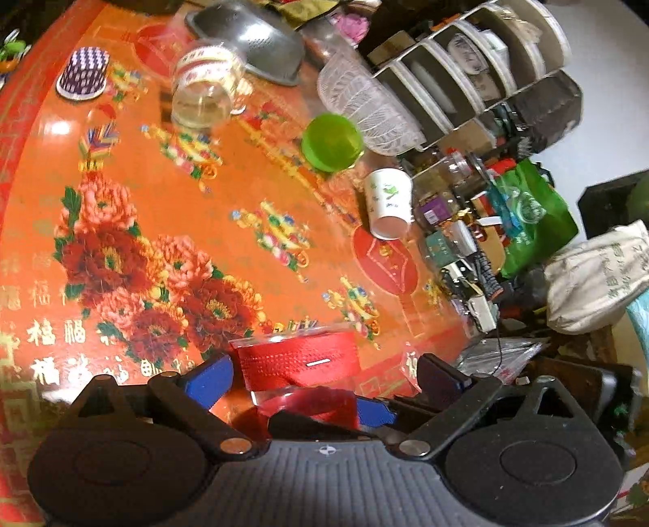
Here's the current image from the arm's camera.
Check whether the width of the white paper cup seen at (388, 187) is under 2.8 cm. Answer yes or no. No
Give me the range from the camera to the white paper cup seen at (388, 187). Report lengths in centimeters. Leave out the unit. 36.6
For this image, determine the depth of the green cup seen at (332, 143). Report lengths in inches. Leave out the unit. 13.2
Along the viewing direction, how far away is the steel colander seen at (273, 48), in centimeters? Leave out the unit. 35.5
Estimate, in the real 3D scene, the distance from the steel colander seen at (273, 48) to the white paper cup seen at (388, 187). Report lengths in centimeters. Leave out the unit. 29.1
